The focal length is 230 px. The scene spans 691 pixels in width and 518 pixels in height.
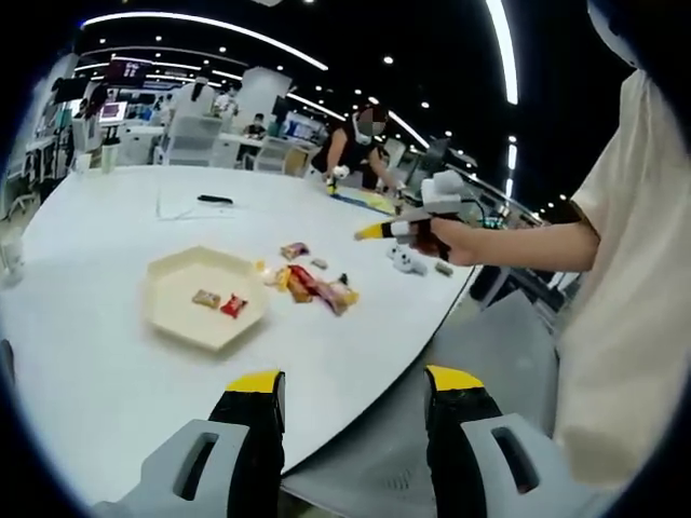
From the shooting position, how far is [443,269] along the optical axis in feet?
2.874

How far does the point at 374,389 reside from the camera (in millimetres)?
298

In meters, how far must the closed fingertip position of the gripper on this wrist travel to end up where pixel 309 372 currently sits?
0.192

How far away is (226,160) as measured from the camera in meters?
2.342

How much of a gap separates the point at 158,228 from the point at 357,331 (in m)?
0.492

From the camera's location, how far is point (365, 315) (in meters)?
0.445

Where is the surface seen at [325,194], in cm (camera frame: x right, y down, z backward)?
(-13.5, -38.6, -122.7)

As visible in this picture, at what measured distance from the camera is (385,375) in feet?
1.079

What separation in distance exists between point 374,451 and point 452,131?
218.05 inches

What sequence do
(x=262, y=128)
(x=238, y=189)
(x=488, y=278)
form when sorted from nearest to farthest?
1. (x=238, y=189)
2. (x=488, y=278)
3. (x=262, y=128)

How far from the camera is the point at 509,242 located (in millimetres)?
273

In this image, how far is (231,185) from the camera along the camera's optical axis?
803 mm

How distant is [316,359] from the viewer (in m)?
0.307

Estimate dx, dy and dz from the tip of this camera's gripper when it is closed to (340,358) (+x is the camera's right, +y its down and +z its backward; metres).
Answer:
(-0.011, 0.092, -0.202)

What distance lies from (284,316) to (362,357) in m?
0.141

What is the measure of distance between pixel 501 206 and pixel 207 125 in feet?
19.089

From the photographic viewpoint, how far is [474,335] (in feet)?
1.222

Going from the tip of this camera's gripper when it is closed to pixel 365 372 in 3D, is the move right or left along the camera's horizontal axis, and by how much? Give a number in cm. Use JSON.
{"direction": "right", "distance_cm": 2.6}

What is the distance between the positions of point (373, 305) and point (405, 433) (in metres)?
0.281

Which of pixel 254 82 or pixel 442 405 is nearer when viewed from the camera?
pixel 442 405

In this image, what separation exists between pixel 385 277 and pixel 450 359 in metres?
0.314

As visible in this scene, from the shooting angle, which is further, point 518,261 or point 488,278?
point 488,278

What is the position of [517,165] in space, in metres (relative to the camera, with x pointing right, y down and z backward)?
(3.641, -2.143, -3.644)

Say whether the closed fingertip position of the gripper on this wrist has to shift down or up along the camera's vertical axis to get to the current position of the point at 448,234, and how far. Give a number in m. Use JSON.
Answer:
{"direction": "up", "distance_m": 0.097}

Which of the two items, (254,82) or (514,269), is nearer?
(514,269)

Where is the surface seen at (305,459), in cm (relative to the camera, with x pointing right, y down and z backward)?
(-4.8, 20.7, -17.4)

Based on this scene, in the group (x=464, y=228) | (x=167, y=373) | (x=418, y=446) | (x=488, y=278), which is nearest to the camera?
(x=167, y=373)
